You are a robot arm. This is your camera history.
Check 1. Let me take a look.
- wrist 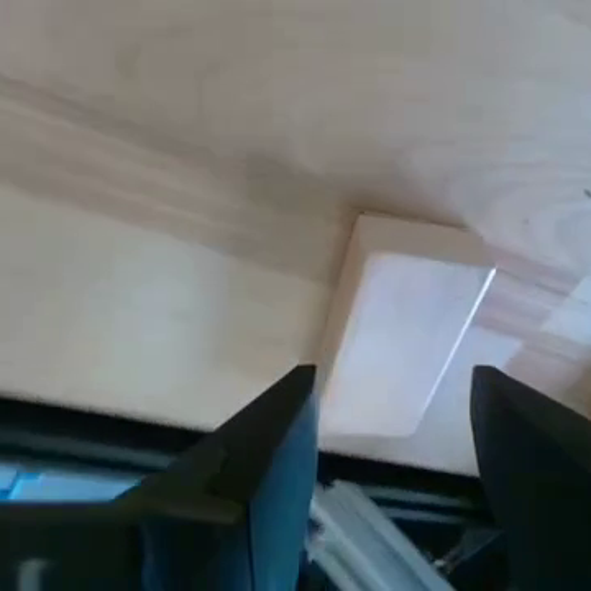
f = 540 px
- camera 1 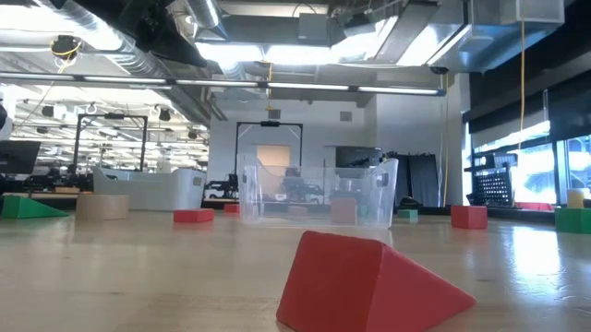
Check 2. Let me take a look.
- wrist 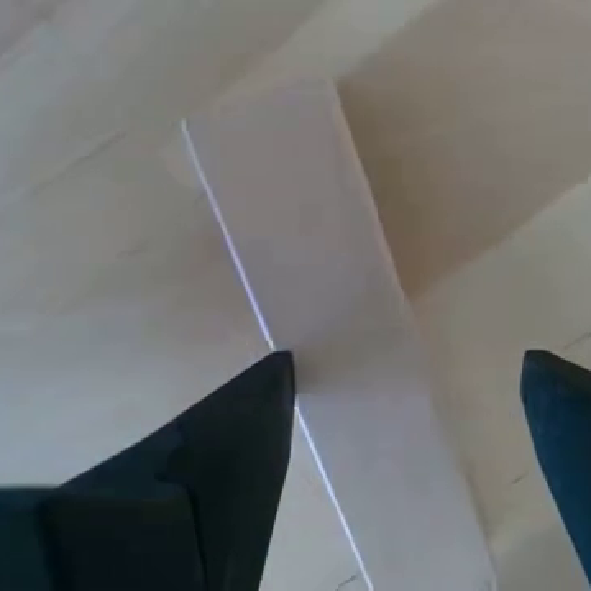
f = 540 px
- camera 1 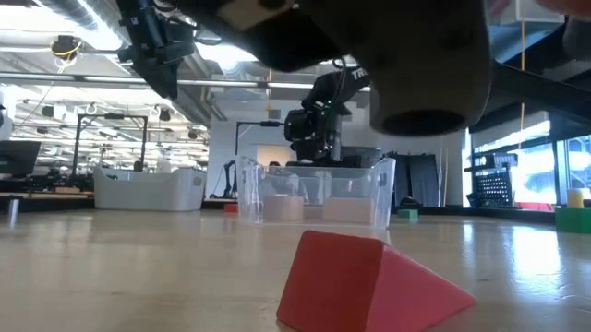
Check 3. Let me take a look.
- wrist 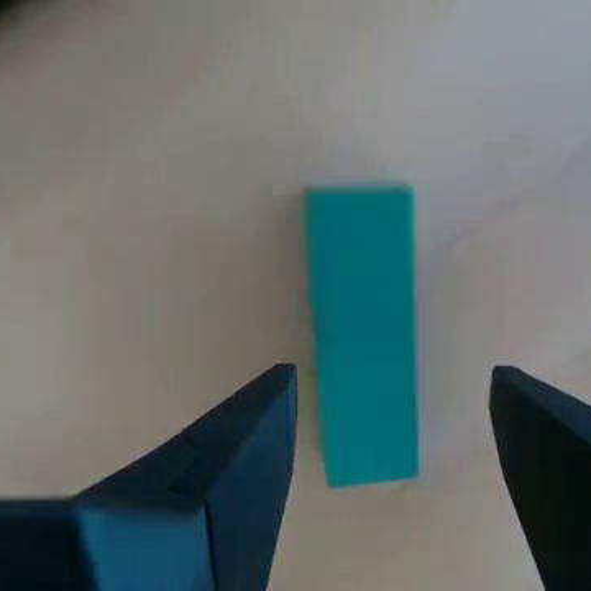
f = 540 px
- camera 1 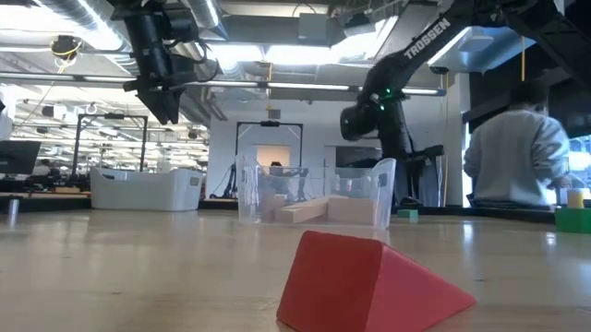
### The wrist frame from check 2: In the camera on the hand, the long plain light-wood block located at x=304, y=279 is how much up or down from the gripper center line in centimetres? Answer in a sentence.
Measured in the wrist cam image, the long plain light-wood block located at x=304, y=279's vertical distance from the end effector's aim line is 1.8 cm up.

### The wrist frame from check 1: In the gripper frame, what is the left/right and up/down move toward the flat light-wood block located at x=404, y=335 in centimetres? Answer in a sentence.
Lining up the fingers on the flat light-wood block located at x=404, y=335 means moving them 0.3 cm to the right and 0.0 cm up.

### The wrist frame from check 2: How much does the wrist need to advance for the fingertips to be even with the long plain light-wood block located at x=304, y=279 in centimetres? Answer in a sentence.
The long plain light-wood block located at x=304, y=279 lies ahead of the gripper tips, along the gripper axis, by 1.3 cm.

